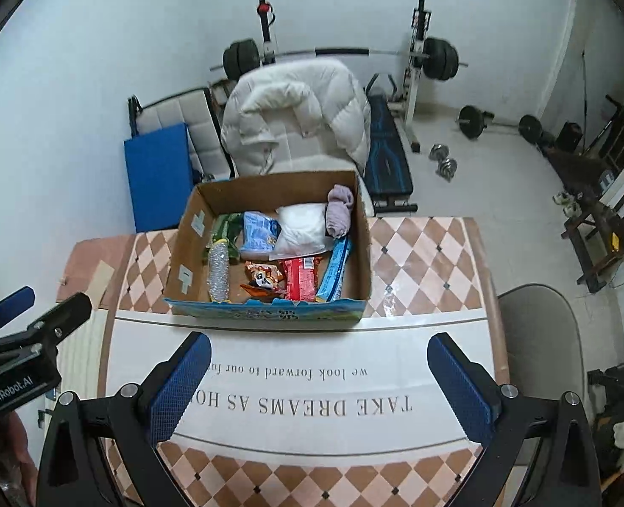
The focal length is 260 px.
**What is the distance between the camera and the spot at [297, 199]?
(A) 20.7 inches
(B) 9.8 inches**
(A)

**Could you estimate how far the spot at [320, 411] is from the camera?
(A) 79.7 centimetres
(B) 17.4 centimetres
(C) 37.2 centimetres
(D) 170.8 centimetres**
(C)

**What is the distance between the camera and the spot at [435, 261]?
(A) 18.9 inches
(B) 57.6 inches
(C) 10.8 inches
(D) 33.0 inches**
(A)

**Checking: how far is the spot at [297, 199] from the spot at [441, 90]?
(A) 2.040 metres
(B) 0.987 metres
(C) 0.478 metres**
(A)

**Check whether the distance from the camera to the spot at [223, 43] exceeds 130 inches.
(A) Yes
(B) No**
(B)

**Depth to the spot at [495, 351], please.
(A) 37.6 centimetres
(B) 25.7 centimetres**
(A)

